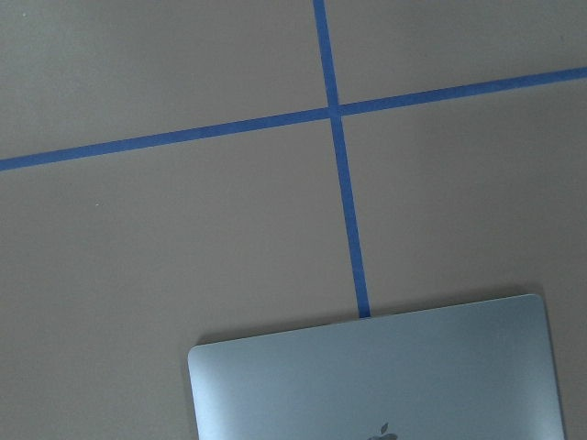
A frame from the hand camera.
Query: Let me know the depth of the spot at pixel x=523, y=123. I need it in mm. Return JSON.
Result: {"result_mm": 368}
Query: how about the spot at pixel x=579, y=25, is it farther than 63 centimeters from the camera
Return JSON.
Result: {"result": false}
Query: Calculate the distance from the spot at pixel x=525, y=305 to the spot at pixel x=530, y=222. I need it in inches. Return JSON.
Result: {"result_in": 2.8}
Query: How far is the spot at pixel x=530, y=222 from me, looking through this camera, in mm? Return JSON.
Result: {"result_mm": 367}
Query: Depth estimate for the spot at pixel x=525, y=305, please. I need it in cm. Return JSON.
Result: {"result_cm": 35.7}
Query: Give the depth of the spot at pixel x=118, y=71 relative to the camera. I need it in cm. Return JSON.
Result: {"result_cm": 37.9}
